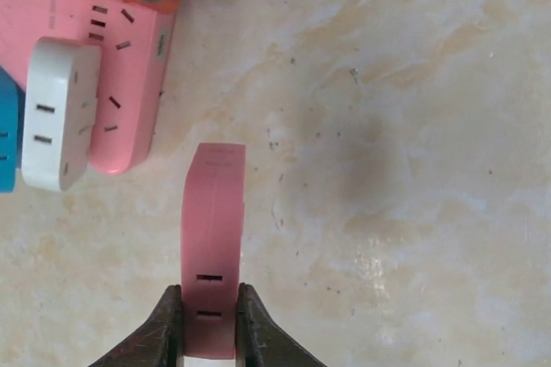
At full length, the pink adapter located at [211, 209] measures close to 7 centimetres.
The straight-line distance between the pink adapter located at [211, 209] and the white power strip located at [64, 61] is 10 centimetres.
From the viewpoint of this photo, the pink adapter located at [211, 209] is 11 centimetres away.
